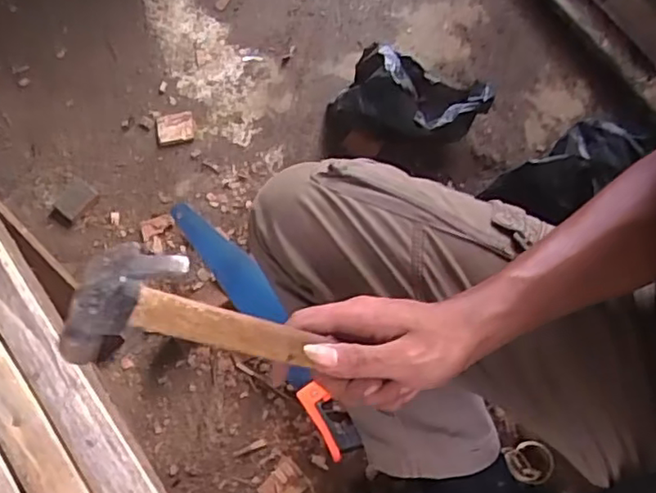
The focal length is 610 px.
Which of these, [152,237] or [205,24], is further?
[205,24]

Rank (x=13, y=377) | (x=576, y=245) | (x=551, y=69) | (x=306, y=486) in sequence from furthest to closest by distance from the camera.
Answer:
(x=551, y=69), (x=306, y=486), (x=576, y=245), (x=13, y=377)

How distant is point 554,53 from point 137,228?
75.8 cm

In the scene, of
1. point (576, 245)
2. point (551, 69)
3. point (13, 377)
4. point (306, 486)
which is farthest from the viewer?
point (551, 69)

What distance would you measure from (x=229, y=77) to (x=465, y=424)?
71.2cm

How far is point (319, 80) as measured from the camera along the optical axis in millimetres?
1063

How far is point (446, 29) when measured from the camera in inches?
43.66

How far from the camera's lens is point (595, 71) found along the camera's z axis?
102.4 centimetres

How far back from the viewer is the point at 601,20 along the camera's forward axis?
3.449ft

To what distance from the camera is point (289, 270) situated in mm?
540

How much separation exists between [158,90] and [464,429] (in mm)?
754

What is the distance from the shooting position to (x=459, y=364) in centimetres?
40.4

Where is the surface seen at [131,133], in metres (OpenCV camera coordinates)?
(-0.325, -0.186, 1.012)

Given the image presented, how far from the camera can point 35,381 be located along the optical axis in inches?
15.52

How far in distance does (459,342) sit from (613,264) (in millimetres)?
137

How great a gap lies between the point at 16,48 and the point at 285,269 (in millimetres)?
844

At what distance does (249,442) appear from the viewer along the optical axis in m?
0.80

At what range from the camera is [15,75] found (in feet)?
3.51

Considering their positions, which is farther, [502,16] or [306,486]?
[502,16]

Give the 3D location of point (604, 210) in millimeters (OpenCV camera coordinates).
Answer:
(206, -27, 457)

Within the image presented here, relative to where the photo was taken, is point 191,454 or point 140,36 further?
point 140,36

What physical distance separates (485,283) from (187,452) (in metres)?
0.52

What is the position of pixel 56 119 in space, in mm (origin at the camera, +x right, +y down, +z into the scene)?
(-457, -214, 1027)
